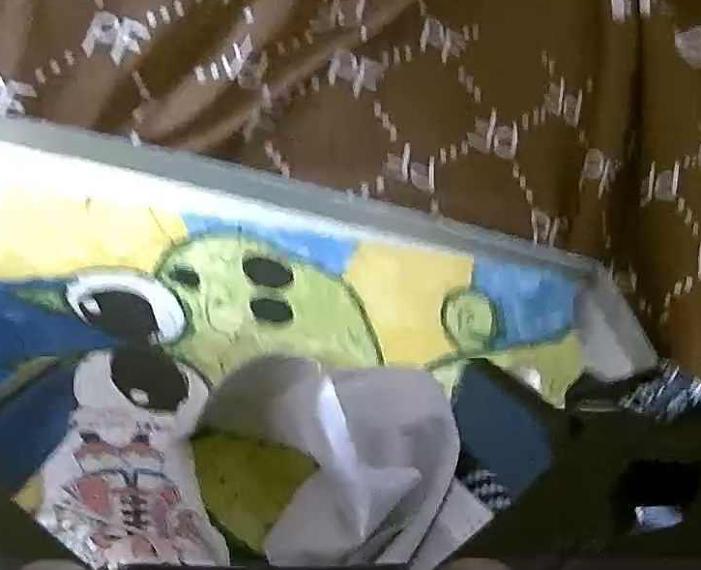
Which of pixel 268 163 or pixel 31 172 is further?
pixel 268 163

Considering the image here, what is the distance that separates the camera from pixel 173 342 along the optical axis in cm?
29.1

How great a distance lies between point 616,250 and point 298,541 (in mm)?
311

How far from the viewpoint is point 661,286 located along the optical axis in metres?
0.395

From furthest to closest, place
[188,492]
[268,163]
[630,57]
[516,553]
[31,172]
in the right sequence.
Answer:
[630,57] → [268,163] → [31,172] → [188,492] → [516,553]

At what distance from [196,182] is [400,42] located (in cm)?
18.4

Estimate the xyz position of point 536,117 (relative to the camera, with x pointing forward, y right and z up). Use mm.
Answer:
(465, 126, 109)

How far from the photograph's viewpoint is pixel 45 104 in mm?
357

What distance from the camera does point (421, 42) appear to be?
0.452 m

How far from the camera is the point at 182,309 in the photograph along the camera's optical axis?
12.04 inches

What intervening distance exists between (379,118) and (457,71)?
76 mm

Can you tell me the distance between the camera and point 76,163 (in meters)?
0.319

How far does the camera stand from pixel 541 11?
0.500 meters

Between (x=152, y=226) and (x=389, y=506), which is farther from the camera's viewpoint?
(x=152, y=226)

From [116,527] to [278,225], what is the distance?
0.610 feet

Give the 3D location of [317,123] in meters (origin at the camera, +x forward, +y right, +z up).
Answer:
(0.403, -0.018, 0.091)

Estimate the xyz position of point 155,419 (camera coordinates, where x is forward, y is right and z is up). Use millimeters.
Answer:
(252, -69, -50)

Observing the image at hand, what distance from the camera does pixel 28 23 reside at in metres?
0.364

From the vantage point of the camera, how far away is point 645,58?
0.509 m

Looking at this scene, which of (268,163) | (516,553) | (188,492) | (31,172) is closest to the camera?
(516,553)

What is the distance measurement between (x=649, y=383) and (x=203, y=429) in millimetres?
159

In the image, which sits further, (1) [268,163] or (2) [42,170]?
(1) [268,163]

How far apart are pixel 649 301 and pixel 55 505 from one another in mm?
332
